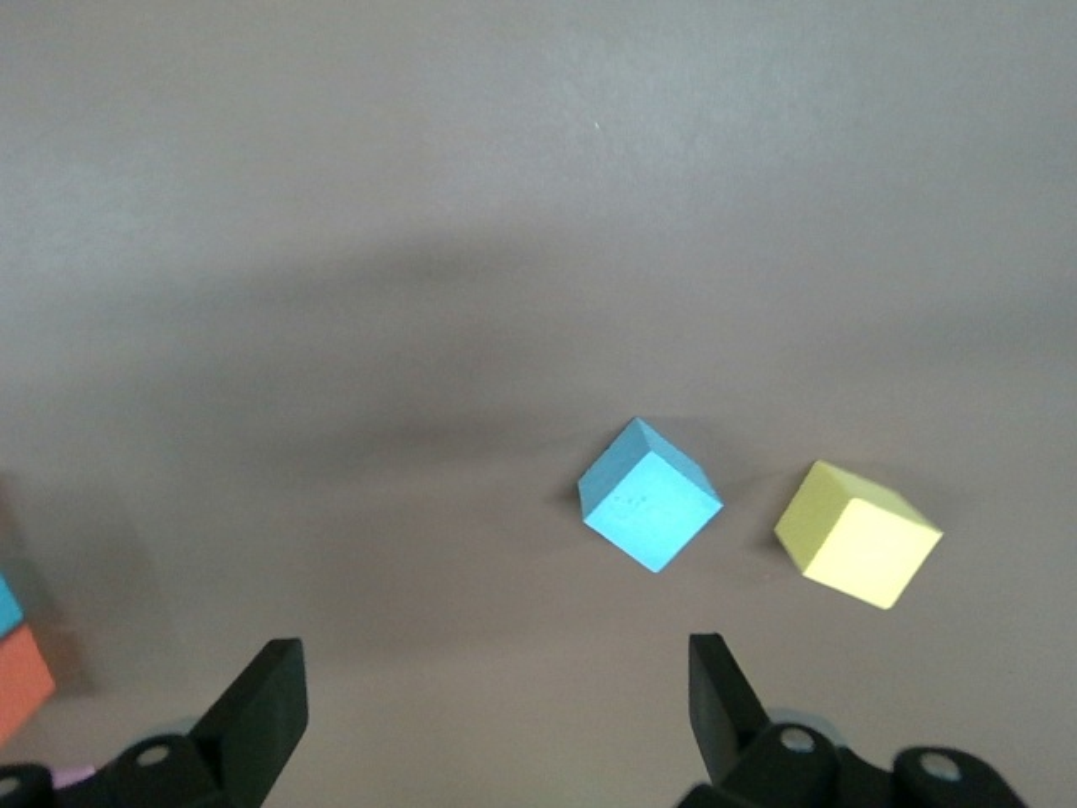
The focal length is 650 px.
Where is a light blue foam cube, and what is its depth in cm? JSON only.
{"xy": [648, 497], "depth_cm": 38.8}
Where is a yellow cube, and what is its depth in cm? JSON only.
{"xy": [850, 531], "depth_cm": 39.4}
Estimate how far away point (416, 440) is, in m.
0.44
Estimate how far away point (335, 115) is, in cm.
37.2
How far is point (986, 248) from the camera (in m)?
0.40
